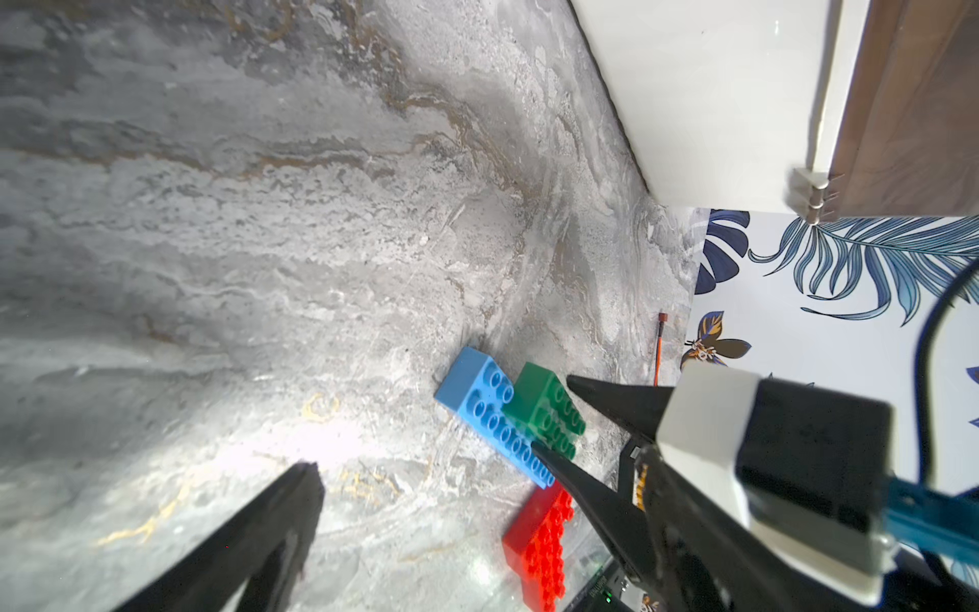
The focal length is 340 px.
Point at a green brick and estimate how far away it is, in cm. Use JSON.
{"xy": [542, 411], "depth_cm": 19.7}
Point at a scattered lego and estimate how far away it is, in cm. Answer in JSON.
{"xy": [532, 540], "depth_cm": 24.8}
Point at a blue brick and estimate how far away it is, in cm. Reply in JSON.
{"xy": [474, 391], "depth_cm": 17.7}
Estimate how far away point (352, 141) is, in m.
0.129
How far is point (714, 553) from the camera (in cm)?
6.9
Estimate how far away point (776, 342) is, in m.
0.583
